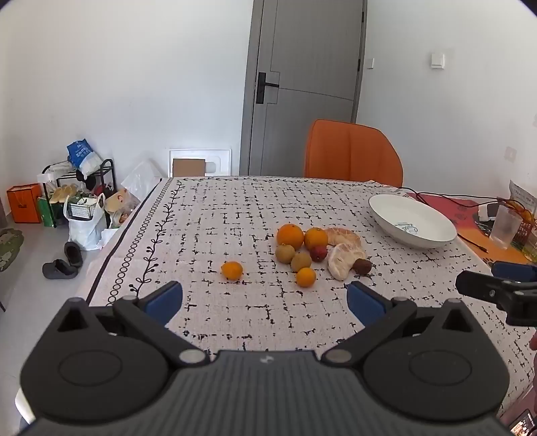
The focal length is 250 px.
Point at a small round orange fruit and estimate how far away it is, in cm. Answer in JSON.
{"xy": [289, 233], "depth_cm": 36.6}
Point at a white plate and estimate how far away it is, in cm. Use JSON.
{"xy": [411, 221], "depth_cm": 49.8}
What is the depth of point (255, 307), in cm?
27.1
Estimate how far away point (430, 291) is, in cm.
30.5
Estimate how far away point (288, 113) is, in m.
1.72
